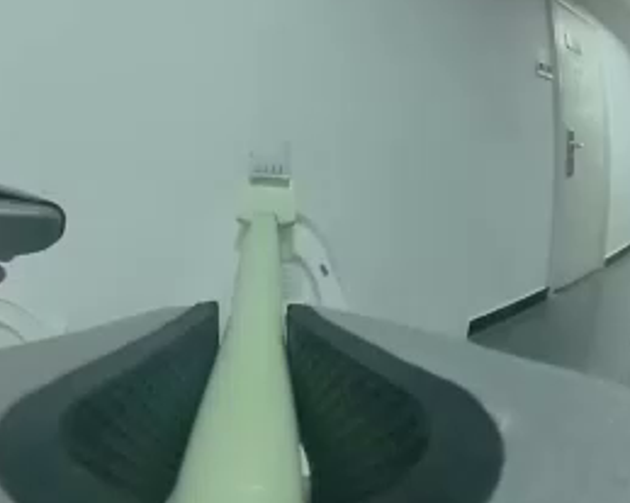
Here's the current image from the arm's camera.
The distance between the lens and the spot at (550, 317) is 2099 millimetres.
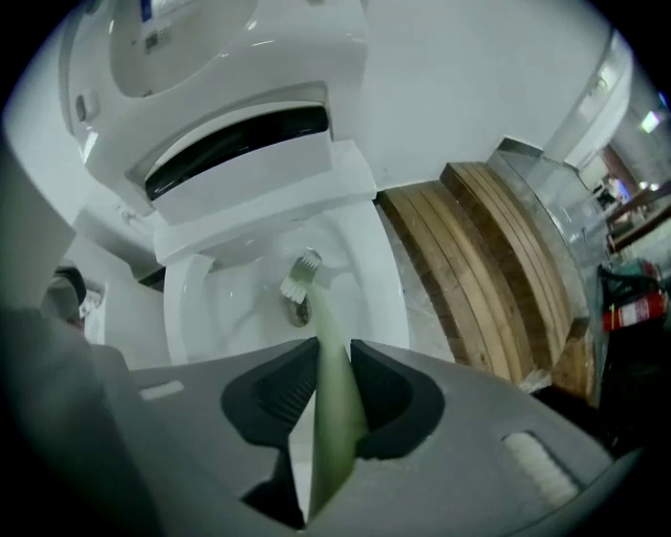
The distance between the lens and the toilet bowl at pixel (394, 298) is 184 millimetres.
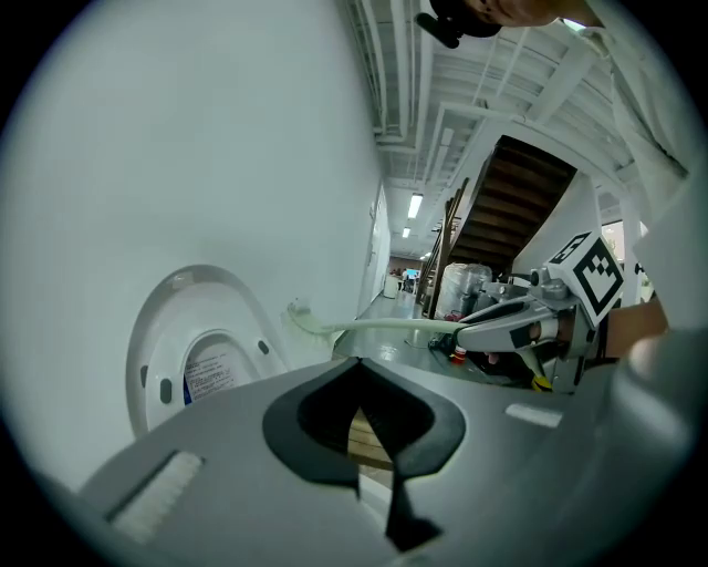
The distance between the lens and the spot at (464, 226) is 2247 millimetres.
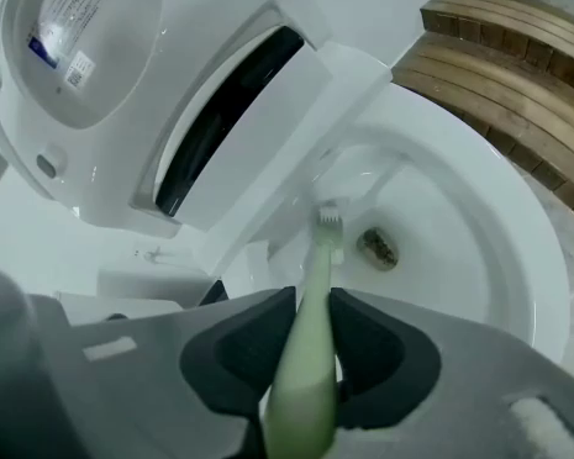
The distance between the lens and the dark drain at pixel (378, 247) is 395 millimetres.
